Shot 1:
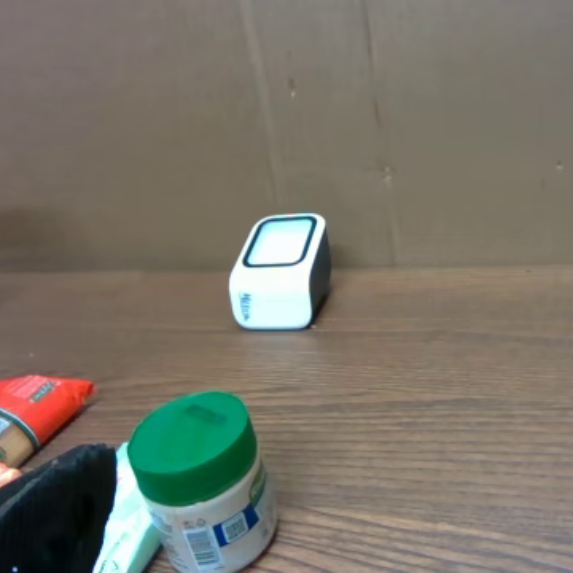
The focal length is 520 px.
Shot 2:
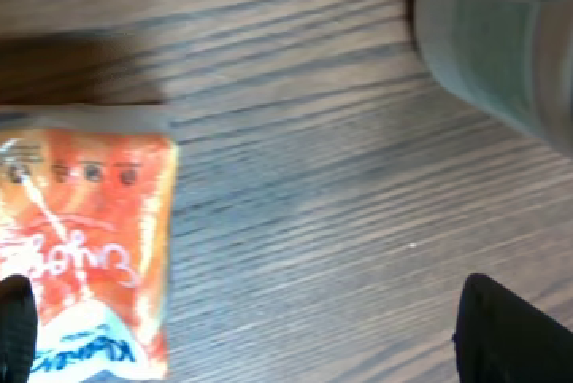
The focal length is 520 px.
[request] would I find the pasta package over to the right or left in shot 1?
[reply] left
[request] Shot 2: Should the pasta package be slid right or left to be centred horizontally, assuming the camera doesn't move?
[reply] right
